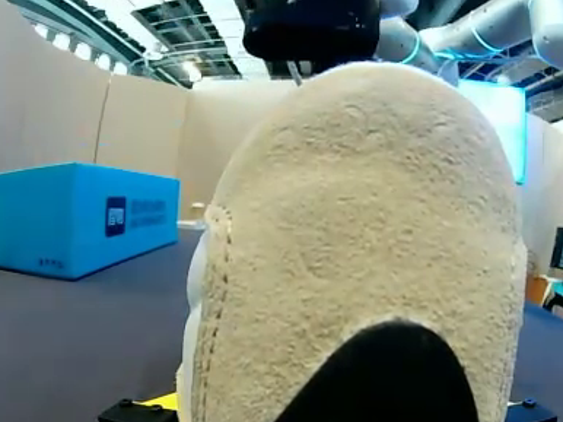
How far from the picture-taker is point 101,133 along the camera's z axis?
7.014 ft

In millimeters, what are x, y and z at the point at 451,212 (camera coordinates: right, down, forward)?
(36, -1, 60)

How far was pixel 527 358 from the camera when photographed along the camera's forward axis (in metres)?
0.173

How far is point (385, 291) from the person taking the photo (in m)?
0.057

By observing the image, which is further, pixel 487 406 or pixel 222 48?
pixel 222 48

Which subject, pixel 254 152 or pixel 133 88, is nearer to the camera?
pixel 254 152

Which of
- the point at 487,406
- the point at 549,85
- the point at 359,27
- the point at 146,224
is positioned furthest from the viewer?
the point at 549,85

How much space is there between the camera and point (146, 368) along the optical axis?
158 mm

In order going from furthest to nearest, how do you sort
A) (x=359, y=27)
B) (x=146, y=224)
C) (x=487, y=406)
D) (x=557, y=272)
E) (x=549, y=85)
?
1. (x=549, y=85)
2. (x=557, y=272)
3. (x=146, y=224)
4. (x=359, y=27)
5. (x=487, y=406)

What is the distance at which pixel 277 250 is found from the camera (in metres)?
0.062

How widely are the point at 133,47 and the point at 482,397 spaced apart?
6222mm

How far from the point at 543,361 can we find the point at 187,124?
2.837 m

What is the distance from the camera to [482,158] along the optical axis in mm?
63

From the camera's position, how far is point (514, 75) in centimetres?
351.8

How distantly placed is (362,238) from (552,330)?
348mm

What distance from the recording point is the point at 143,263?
17.13 inches

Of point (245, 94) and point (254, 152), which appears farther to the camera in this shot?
point (245, 94)

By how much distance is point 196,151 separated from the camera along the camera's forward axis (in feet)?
8.499

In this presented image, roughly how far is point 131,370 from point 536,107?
569.8cm

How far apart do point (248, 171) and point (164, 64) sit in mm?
6447

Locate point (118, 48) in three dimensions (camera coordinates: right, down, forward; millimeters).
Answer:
(-3084, -3119, 4587)

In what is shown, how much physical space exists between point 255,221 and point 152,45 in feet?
20.395

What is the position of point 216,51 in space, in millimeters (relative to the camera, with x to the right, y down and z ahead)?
(-1320, -3073, 5283)
